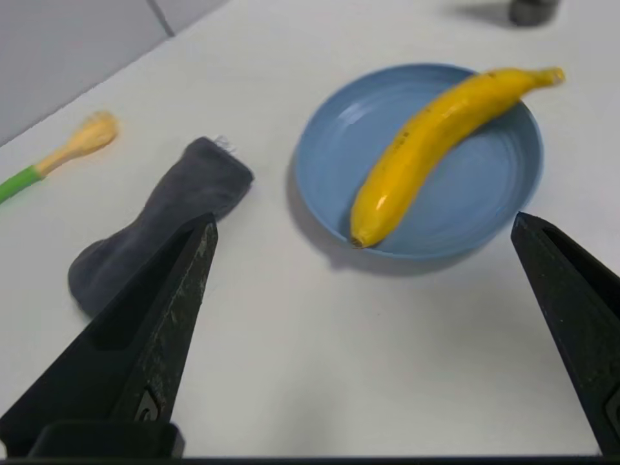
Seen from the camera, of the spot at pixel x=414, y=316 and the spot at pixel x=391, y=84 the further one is the spot at pixel x=391, y=84.
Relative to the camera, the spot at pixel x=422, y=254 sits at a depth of 290 mm.
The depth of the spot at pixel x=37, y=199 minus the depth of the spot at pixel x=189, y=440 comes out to 149 mm.
